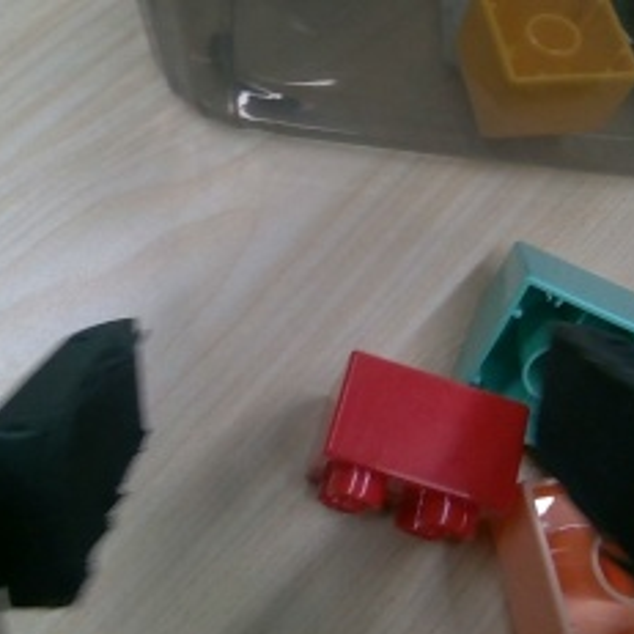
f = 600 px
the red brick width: 3.1 cm.
